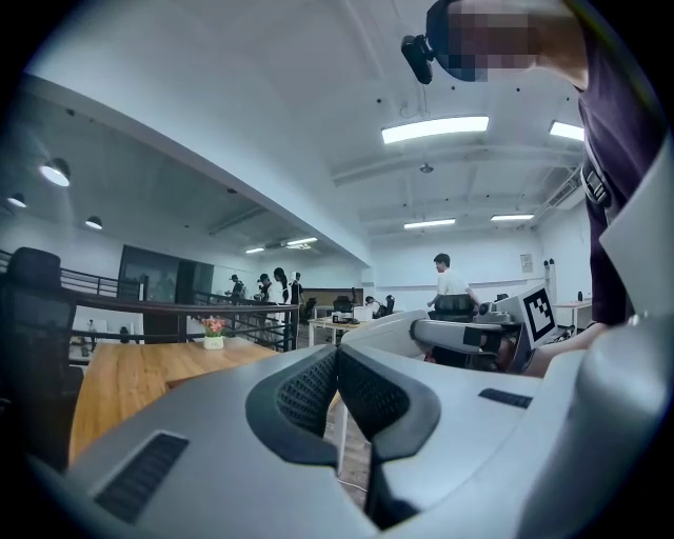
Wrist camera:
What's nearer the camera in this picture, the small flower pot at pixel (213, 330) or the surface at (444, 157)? The small flower pot at pixel (213, 330)
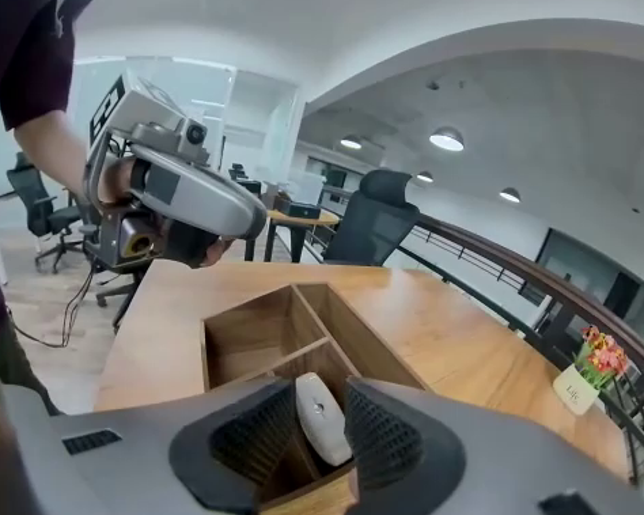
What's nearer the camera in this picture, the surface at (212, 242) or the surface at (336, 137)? The surface at (212, 242)
